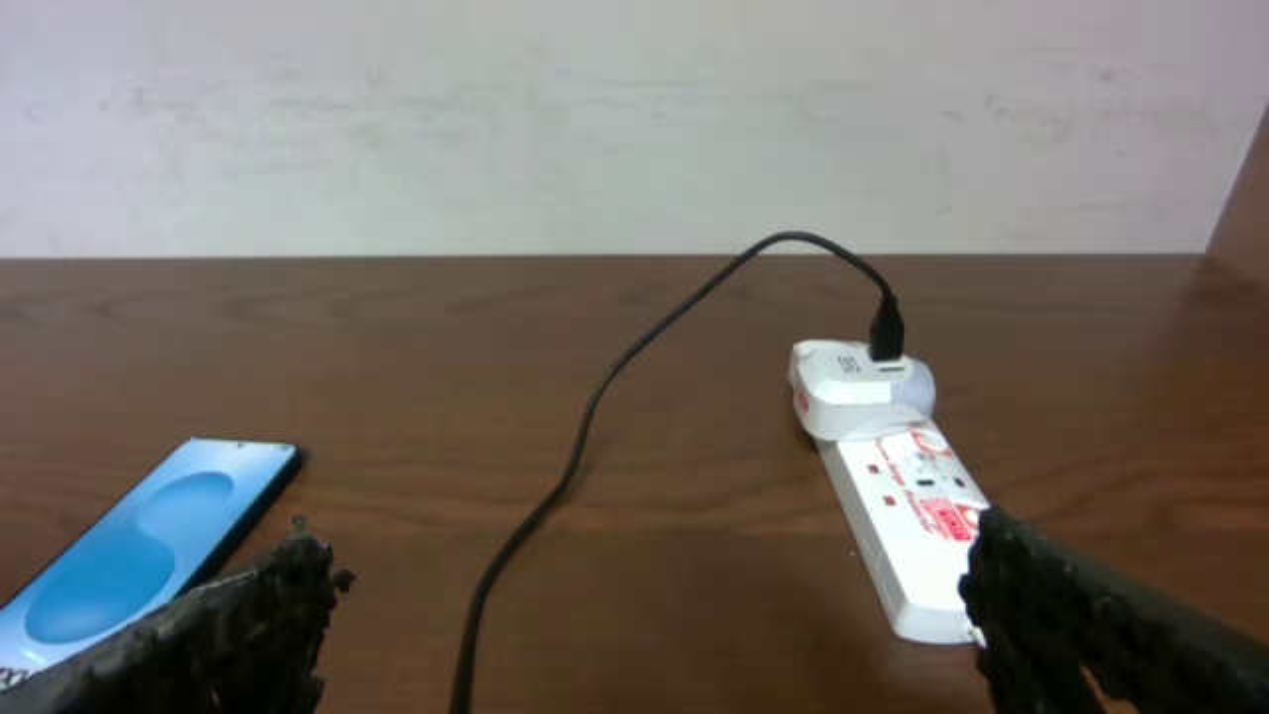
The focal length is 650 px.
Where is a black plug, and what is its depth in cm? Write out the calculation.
Pixel: (887, 320)
Edge pixels: (886, 296), (886, 359)
Apparent size = 359 - 296 = 63 px
Actual size ≈ 3.3 cm
Distance from the camera = focal length * actual size / apparent size = 650 * 3.3 / 63 = 34.0 cm
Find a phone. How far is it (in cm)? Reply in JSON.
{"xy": [161, 542], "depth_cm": 30.3}
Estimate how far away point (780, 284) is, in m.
0.556
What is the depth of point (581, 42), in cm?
51.8
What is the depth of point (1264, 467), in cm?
35.3
